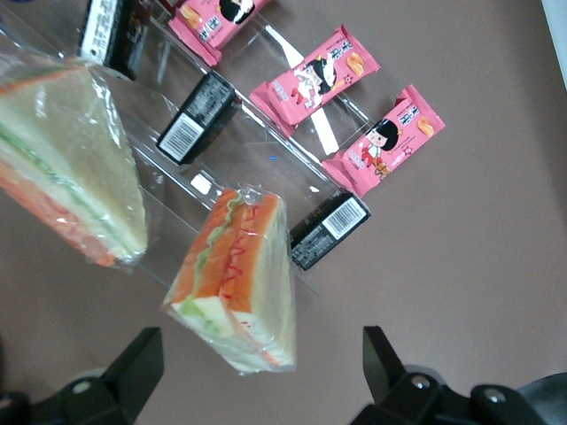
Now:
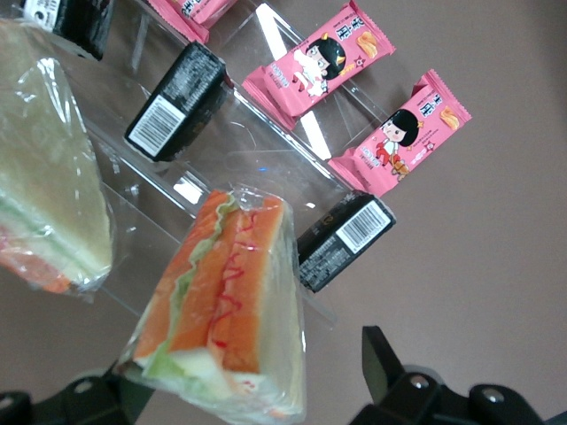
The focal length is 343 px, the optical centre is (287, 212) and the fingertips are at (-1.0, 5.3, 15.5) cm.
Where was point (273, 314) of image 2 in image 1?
[264, 280]
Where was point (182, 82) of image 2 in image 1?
[202, 103]
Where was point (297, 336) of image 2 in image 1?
[288, 302]
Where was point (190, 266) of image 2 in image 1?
[207, 245]
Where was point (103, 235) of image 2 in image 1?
[141, 222]
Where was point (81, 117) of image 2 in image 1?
[124, 131]
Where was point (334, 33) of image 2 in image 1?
[327, 54]
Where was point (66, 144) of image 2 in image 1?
[115, 153]
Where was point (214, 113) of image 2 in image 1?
[226, 125]
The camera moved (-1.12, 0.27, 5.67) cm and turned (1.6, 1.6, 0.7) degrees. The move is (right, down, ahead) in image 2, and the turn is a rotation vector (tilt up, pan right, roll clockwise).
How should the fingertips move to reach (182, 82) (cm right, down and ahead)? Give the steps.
Same point in image 1: (202, 103)
Lens distortion: small
Without the rotation = (202, 103) rotated by (-1.6, -1.6, -0.7) degrees = (191, 114)
Shift in y = 114 − 82 = 32 px
Pixels from centre = 114 − 212 = -98 px
Depth = (focal length × move down − pixels from centre × move ahead) ÷ shift = (343 × 0.27 − (-98) × 5.67) ÷ 32 = (92.61 − (-555.66)) ÷ 32 = 648.27 ÷ 32 = 20.3 cm
Right of the camera = (x − centre x) × depth ÷ focal length = (182 − 287) × 20.3 ÷ 343 = -6.2 cm
Down from the camera = (y − centre y) × depth ÷ focal length = (82 − 212) × 20.3 ÷ 343 = -7.7 cm
From the fingertips = (right, down, depth) − fingertips = (-6.2, -7.7, 20.3) − (-1.0, 5.3, 15.5) = (-5.2, -13.0, 4.8) cm
Is that point where the fingertips would close? no
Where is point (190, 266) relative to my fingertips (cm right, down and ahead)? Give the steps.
Same point in image 1: (207, 245)
Lens distortion: small
Without the rotation = (207, 245) rotated by (-1.6, -1.6, -0.7) degrees = (197, 256)
Shift in y = 256 − 266 = -10 px
Pixels from centre = 256 − 212 = 44 px
Depth = (focal length × move down − pixels from centre × move ahead) ÷ shift = (343 × 0.27 − 44 × 5.67) ÷ (-10) = (92.61 − 249.48) ÷ (-10) = -156.87 ÷ (-10) = 15.7 cm
Right of the camera = (x − centre x) × depth ÷ focal length = (190 − 287) × 15.7 ÷ 343 = -4.4 cm
Down from the camera = (y − centre y) × depth ÷ focal length = (266 − 212) × 15.7 ÷ 343 = 2.5 cm
From the fingertips = (right, down, depth) − fingertips = (-4.4, 2.5, 15.7) − (-1.0, 5.3, 15.5) = (-3.4, -2.8, 0.2) cm
Is that point where the fingertips would close? no
